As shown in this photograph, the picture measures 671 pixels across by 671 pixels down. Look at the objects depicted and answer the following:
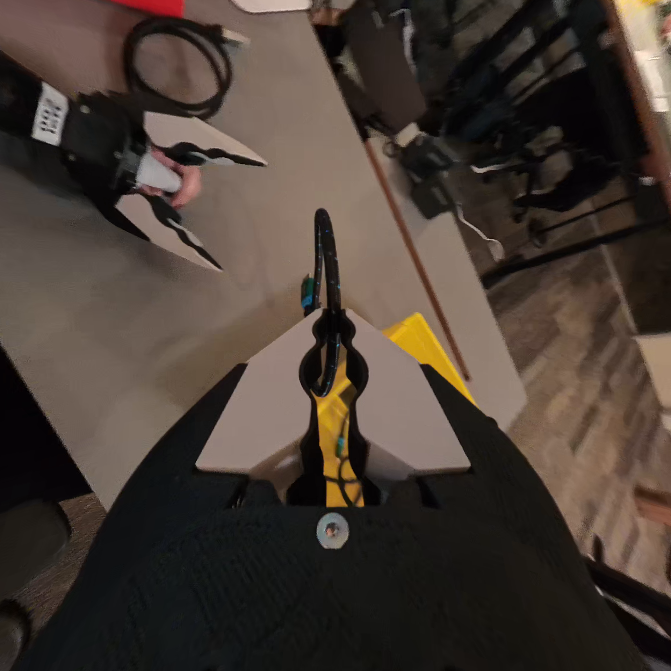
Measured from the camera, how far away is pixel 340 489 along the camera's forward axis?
409mm

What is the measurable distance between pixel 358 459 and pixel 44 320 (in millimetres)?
382

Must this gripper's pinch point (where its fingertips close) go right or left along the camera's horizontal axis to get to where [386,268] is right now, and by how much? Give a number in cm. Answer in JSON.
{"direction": "right", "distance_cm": 9.7}

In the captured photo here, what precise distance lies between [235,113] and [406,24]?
1.873m

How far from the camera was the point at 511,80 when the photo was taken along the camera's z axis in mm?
1546

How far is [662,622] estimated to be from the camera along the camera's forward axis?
1166 mm

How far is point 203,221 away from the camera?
1.256 feet

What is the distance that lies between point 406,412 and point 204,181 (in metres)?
0.439

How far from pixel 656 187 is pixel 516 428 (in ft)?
4.596

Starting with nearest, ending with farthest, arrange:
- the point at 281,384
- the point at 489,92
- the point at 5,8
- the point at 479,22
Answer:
the point at 281,384
the point at 5,8
the point at 489,92
the point at 479,22

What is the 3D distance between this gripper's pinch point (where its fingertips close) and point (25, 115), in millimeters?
262

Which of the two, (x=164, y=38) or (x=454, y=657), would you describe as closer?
(x=454, y=657)

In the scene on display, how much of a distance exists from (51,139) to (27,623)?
3.833 feet

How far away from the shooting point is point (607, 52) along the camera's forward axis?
42.81 inches

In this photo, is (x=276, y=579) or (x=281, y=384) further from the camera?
(x=281, y=384)

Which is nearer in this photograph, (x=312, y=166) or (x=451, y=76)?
(x=312, y=166)

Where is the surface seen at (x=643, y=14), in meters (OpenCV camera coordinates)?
(1.261, -1.314, 1.152)

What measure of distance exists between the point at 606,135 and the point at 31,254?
1887mm

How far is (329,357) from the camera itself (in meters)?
0.146

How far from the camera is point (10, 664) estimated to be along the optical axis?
0.680 metres

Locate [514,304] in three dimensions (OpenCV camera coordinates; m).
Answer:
(1.288, -0.219, 2.020)

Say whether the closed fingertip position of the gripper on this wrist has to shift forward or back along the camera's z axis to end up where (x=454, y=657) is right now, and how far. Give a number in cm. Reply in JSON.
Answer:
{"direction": "back", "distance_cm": 11.6}

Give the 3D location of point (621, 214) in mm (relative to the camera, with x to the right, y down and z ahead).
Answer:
(2875, -1219, 2826)

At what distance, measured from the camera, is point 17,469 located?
0.308m

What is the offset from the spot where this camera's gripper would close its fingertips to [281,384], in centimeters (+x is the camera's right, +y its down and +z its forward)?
(-1.7, 2.9, -6.5)

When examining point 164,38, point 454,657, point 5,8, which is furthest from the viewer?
point 164,38

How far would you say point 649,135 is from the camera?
104.4cm
